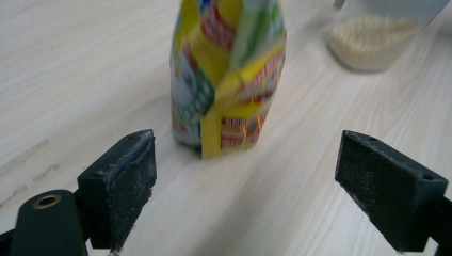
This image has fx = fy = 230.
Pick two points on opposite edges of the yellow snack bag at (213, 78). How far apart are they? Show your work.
True size ≈ 6.2 cm
Opposite edges: (172, 78), (278, 78)
Size in the image = 278 - 172 = 106 px
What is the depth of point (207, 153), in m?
0.175
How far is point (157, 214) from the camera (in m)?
0.158
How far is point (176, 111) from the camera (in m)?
0.152
